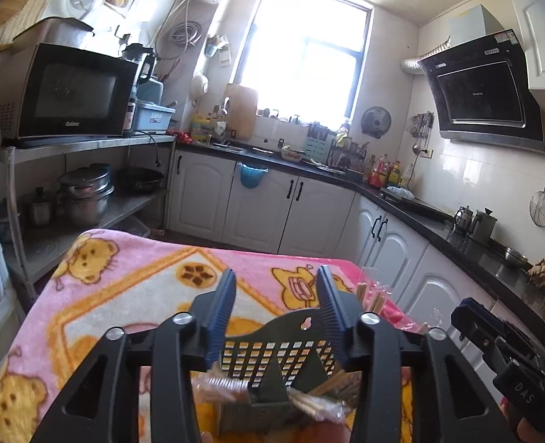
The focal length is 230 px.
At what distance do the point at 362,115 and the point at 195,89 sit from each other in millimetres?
1436

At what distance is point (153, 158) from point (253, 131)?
0.899m

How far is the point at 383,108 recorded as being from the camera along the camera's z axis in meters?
1.781

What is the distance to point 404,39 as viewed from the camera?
1564mm

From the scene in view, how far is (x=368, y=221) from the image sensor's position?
4.232 feet

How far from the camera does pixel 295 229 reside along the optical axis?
1602 millimetres

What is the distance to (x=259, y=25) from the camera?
1663mm

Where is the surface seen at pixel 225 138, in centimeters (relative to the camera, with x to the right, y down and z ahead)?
(-38.8, -68.8, 183.9)

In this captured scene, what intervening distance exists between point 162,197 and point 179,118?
63.6 centimetres

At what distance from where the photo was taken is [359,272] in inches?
26.74

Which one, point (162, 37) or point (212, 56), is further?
point (212, 56)

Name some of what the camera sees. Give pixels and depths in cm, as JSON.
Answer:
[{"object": "steel shelf", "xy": [95, 143], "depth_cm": 60.4}, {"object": "dark countertop", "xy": [436, 230], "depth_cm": 74.8}, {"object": "pink blanket", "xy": [129, 281], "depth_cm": 38.5}]

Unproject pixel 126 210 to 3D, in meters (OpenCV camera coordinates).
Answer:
(-0.707, -0.052, 0.975)

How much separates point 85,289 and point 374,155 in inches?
85.45

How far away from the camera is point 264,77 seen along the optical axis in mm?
1838

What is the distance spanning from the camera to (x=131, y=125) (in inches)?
32.92

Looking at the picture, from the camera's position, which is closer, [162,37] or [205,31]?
[162,37]

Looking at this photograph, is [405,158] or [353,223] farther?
[405,158]
